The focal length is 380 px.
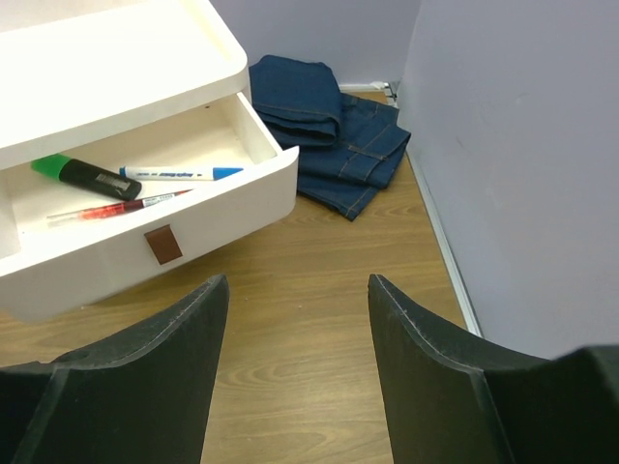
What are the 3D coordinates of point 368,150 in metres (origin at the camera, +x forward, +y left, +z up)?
(0.618, -0.092, 0.136)

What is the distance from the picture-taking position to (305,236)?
0.548m

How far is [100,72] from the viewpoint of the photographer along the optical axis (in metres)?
0.352

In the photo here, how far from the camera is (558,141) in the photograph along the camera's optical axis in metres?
0.387

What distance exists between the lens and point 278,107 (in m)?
0.602

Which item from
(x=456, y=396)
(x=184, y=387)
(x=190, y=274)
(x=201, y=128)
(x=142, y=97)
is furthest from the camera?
(x=190, y=274)

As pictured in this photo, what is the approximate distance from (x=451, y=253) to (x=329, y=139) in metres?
0.257

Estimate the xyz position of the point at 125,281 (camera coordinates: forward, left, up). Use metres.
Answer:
(0.324, 0.160, -0.041)

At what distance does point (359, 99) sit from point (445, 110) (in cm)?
16.8

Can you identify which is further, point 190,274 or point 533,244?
point 190,274

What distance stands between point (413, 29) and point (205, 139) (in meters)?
0.493

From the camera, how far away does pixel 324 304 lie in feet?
1.618

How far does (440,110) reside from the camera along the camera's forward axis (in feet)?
2.040

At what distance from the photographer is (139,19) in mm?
403

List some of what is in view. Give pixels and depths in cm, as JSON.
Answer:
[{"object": "open drawer", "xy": [223, 217], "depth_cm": 32.6}]

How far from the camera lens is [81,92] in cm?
33.6

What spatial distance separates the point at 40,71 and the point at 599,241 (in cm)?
54.4

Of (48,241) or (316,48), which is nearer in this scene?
(48,241)
